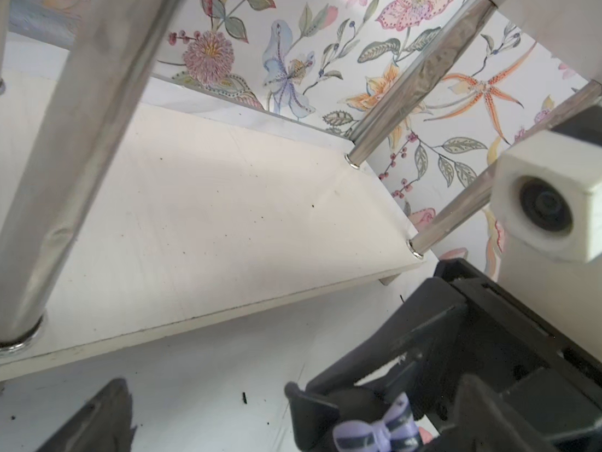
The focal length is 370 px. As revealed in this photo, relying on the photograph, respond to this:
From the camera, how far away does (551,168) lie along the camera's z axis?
0.11 metres

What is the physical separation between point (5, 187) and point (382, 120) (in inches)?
18.20

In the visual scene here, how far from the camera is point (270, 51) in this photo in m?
0.63

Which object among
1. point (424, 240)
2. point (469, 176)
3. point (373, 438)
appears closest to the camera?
point (373, 438)

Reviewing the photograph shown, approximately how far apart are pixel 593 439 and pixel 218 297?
19.5 centimetres

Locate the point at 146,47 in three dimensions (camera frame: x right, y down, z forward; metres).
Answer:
(-0.039, -0.042, 0.088)

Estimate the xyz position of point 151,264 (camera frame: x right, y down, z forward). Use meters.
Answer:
(-0.094, 0.021, 0.231)

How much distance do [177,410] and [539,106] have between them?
30.78 inches

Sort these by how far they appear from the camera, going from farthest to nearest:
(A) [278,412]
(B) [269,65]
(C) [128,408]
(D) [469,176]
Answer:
(D) [469,176] → (B) [269,65] → (A) [278,412] → (C) [128,408]

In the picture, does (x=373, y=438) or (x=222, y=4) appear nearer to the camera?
(x=373, y=438)

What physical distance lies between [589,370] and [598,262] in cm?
4.2

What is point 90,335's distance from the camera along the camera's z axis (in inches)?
7.31

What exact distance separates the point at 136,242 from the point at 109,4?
0.554 ft

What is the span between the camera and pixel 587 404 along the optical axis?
0.13 meters

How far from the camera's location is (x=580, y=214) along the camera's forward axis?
11.0cm

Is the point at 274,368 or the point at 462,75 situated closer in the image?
the point at 274,368

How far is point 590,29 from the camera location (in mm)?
277

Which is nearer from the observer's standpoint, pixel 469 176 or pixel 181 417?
pixel 181 417

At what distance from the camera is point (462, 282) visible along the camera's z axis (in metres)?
0.18

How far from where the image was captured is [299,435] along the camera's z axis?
0.13 m

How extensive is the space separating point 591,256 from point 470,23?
0.45 m

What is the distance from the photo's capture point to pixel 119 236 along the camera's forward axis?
228mm

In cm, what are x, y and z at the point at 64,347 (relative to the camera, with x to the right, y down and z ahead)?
(-11.1, 5.2, 17.5)
